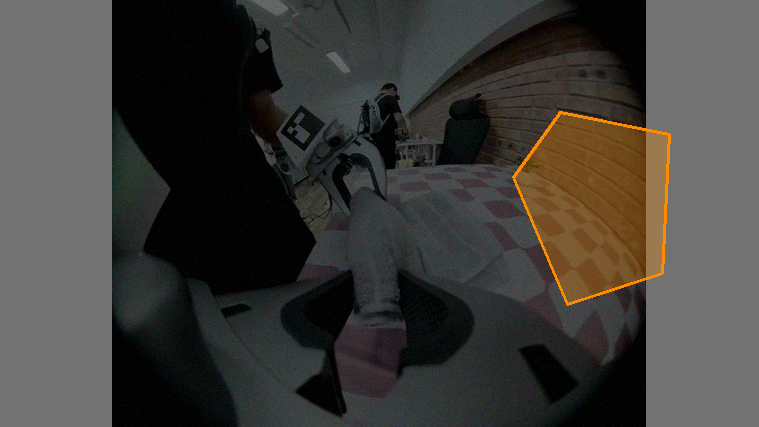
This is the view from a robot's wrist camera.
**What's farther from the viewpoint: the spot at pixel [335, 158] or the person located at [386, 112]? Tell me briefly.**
I'd go with the person located at [386, 112].

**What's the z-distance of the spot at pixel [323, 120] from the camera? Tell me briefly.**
About 14.8 centimetres.

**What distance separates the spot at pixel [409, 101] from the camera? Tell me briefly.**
Depth: 229.0 centimetres.

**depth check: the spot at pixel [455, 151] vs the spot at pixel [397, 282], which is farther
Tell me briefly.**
That would be the spot at pixel [455, 151].

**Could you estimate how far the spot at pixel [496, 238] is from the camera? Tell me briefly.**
15.0 centimetres or so.

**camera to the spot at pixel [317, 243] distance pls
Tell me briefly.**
20.1 centimetres from the camera.

